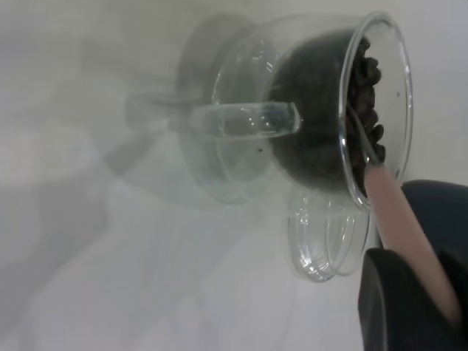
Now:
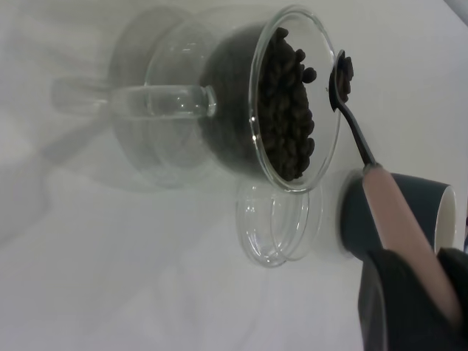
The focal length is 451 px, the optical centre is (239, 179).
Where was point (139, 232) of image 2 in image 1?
[200, 250]
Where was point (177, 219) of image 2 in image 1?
[235, 236]
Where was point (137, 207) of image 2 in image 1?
[199, 224]
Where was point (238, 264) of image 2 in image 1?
[290, 280]
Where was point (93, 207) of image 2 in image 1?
[159, 226]
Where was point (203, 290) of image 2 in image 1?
[257, 308]
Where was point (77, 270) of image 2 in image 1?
[143, 292]
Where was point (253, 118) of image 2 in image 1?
[338, 137]
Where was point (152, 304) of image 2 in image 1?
[211, 325]
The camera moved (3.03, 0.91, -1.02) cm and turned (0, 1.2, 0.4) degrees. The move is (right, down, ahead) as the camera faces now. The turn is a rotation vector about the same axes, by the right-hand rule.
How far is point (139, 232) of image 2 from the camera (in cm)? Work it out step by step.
In image 1: (200, 250)
Lens distortion: small
Corrected for the turn = (200, 250) rotated by (0, -1.2, -0.4) degrees = (191, 250)
Disparity in x = 191 − 139 = 52 px
Pixels from centre = 191 − 239 = -48 px
Depth = (focal length × move right − pixels from centre × move ahead) ÷ disparity = (451 × 3.03 − (-48) × (-1.02)) ÷ 52 = (1366.53 − 48.96) ÷ 52 = 1317.57 ÷ 52 = 25.3 cm
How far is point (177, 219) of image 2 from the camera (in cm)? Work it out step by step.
In image 1: (235, 236)
Lens distortion: small
Corrected for the turn = (235, 236) rotated by (0, -1.2, -0.4) degrees = (226, 236)
Disparity in x = 226 − 177 = 49 px
Pixels from centre = 226 − 239 = -13 px
Depth = (focal length × move right − pixels from centre × move ahead) ÷ disparity = (451 × 3.03 − (-13) × (-1.02)) ÷ 49 = (1366.53 − 13.26) ÷ 49 = 1353.27 ÷ 49 = 27.6 cm
